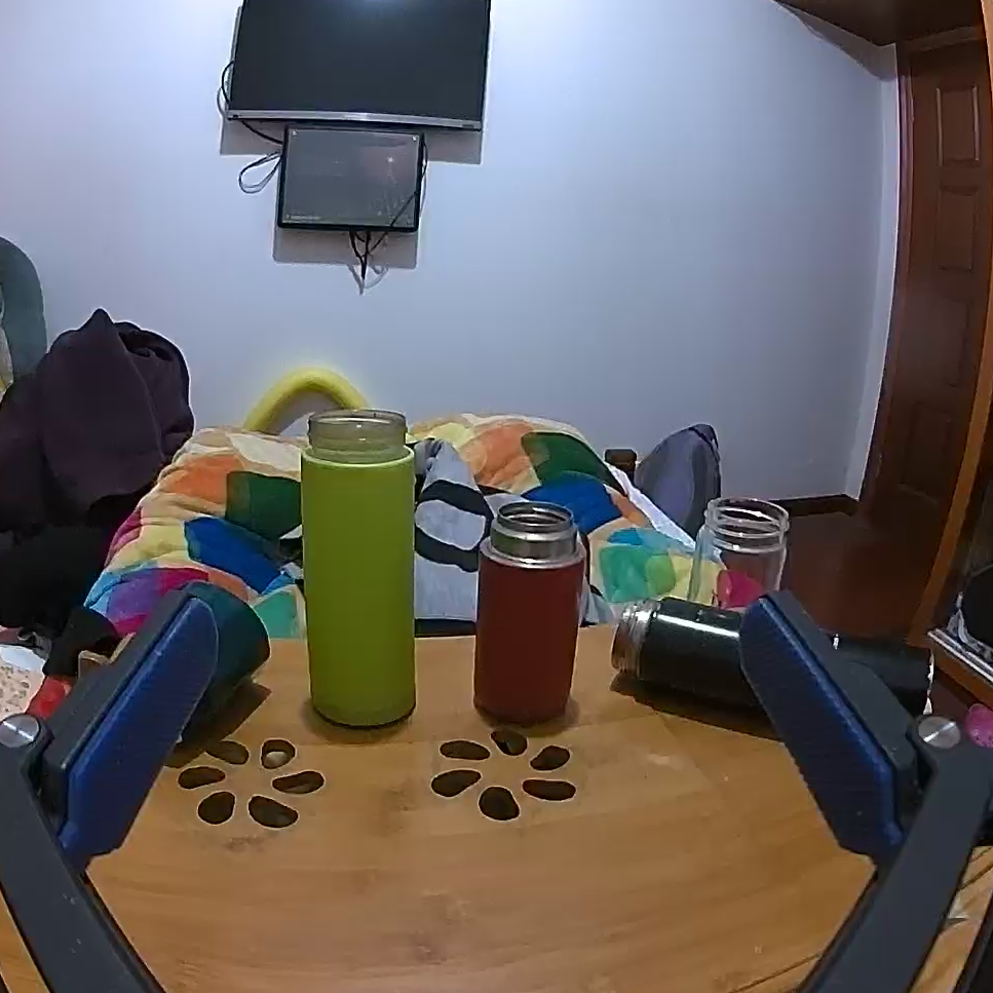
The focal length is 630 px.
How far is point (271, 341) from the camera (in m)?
1.791
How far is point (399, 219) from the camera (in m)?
1.724
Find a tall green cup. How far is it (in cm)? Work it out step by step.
Position in the image: (356, 460)
Endpoints: (302, 569), (411, 568)
Apparent size = sqrt((411 - 302)^2 + (569 - 568)^2) = 109 px
Physical size ≈ 6.0 cm
Depth = focal length * physical size / apparent size = 630 * 6.0 / 109 = 34.7 cm
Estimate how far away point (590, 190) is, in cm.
188.5
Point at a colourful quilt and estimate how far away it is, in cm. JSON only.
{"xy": [220, 516], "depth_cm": 82.0}
